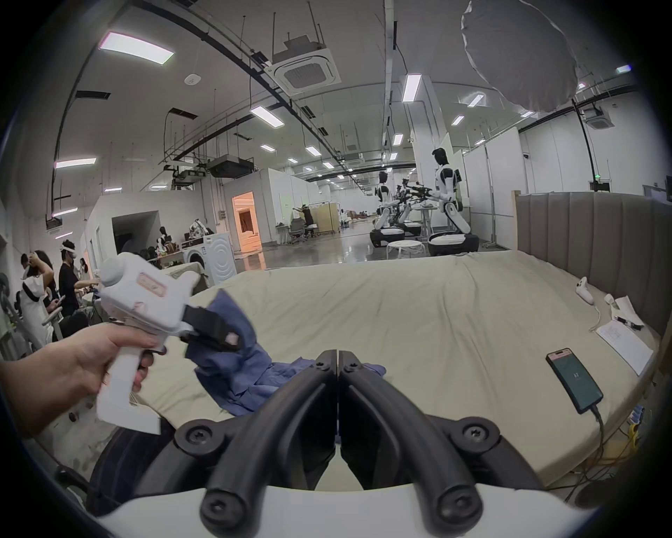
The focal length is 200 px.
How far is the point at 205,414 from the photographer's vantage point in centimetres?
24.8

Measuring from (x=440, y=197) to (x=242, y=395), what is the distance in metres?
2.677

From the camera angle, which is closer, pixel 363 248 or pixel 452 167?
pixel 452 167

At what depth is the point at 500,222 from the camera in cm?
248.1

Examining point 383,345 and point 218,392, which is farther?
point 383,345

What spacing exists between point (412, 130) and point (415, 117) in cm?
47.5

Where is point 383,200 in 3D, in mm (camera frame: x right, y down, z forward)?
(967, -1411, 3861)

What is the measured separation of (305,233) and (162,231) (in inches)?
205.93

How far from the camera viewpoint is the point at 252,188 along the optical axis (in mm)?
7159

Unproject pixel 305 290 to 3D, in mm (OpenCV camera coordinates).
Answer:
(-129, 90, 841)

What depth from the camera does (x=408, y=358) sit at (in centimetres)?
35.7

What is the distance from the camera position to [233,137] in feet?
21.584

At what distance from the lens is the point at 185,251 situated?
2.477m

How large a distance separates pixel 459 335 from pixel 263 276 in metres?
1.121

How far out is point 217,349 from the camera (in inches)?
10.06

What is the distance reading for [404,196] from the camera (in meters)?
3.879

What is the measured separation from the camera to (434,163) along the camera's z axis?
16.738 ft

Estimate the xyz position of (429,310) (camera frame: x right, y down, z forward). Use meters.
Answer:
(0.269, 0.116, 0.522)

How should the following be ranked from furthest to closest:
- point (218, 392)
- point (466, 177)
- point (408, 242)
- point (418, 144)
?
1. point (418, 144)
2. point (466, 177)
3. point (408, 242)
4. point (218, 392)

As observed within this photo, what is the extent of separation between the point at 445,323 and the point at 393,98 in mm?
7786

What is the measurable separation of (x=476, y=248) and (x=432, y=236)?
67.4cm

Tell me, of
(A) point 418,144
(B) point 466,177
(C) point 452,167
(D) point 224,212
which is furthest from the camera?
(D) point 224,212
